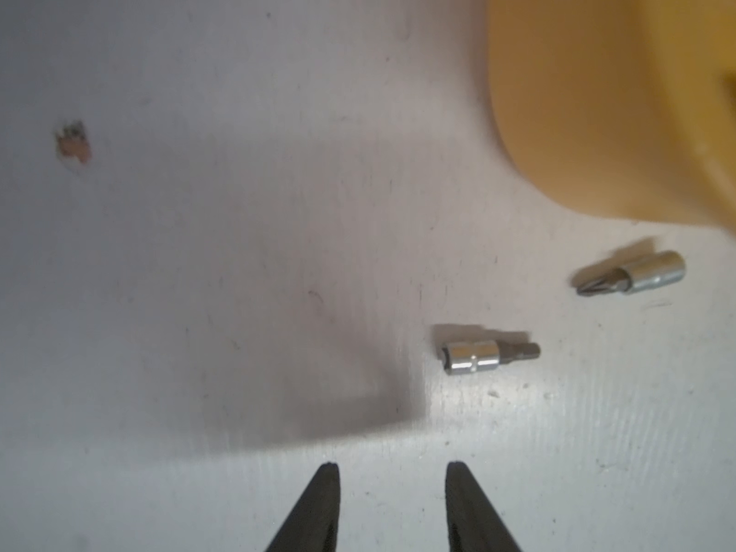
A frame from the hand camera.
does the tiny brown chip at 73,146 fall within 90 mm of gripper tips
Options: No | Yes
No
